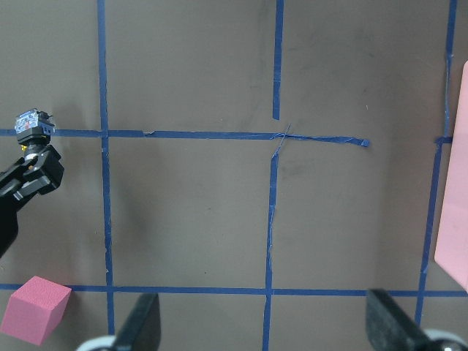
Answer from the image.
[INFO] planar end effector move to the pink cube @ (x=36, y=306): 11.2 inches to the left and 5.9 inches down
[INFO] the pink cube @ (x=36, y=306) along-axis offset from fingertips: 11.1 inches
